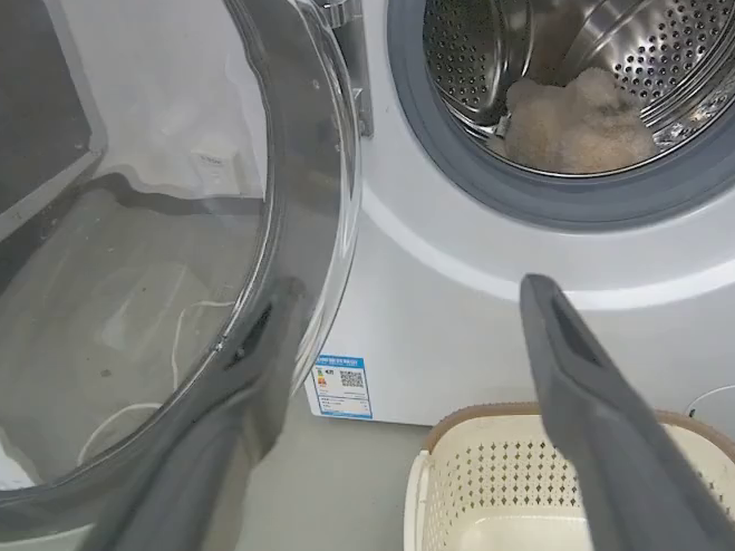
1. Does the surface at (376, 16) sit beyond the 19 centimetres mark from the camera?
Yes.
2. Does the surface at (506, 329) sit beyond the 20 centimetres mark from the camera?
Yes.
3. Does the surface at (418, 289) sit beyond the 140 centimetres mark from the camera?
No.
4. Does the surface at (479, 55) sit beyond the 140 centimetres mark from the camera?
No.
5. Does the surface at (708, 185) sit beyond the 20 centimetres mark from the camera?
Yes.
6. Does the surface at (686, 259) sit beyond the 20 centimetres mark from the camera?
Yes.
